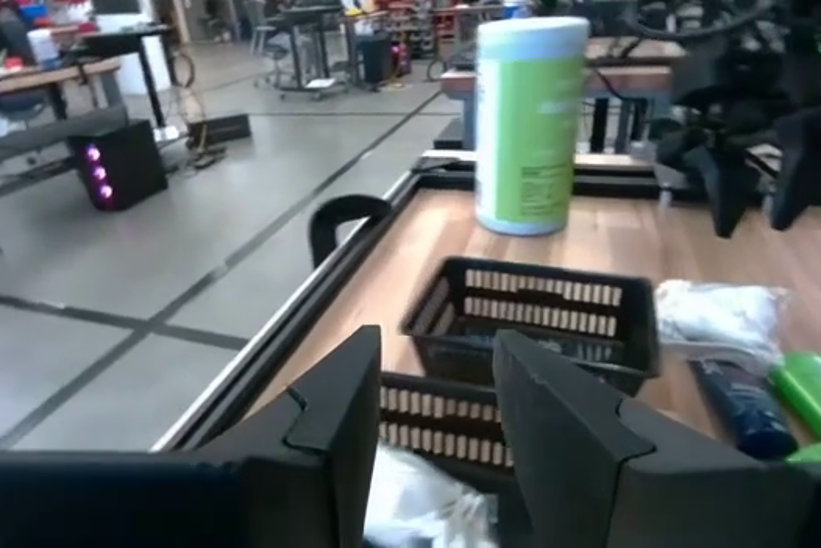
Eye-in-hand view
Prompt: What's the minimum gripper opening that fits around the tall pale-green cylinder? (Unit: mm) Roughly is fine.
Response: 103

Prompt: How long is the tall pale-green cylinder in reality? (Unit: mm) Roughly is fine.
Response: 219

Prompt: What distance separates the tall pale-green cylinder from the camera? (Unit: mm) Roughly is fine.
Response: 481

